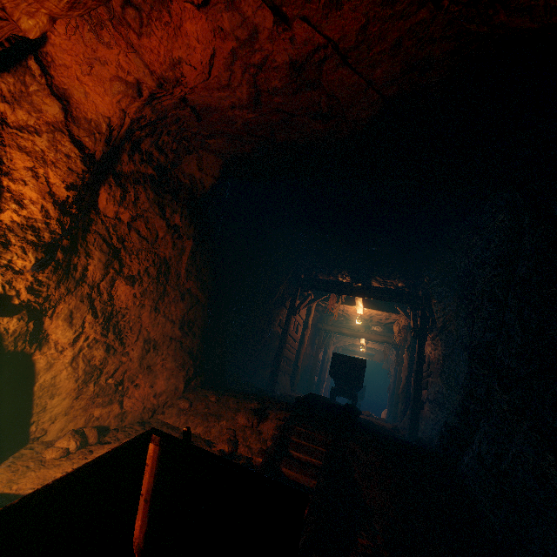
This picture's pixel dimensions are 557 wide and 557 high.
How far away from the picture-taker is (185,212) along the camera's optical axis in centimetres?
465

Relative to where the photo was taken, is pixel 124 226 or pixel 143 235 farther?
pixel 143 235

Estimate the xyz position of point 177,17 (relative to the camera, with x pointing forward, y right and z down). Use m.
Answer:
(2.19, -0.79, -2.05)

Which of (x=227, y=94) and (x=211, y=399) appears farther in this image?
(x=211, y=399)

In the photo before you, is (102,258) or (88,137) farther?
(102,258)

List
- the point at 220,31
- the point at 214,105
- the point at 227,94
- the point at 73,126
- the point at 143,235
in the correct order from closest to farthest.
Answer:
the point at 220,31
the point at 73,126
the point at 227,94
the point at 214,105
the point at 143,235

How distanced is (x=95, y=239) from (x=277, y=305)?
21.8 feet

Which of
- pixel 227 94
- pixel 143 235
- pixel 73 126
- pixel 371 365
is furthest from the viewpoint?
pixel 371 365

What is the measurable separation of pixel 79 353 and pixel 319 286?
7.13 meters

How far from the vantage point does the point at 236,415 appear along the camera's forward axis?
4.32 m

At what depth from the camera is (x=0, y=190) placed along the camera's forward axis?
252 centimetres

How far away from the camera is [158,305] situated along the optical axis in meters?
4.64

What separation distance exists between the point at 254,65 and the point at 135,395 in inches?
186

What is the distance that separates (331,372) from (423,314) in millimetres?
3318

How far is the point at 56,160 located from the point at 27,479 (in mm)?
3357

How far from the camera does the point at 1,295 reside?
270 centimetres

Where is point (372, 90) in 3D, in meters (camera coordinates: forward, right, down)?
(2.68, 0.91, -1.80)

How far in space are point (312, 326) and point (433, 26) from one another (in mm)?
14568

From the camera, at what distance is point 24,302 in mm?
2887

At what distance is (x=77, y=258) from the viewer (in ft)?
11.1

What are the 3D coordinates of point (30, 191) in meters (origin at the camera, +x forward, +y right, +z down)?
(2.67, -2.38, -0.84)

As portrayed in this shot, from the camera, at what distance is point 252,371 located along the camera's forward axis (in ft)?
31.8

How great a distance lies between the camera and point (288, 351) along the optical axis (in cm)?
1160
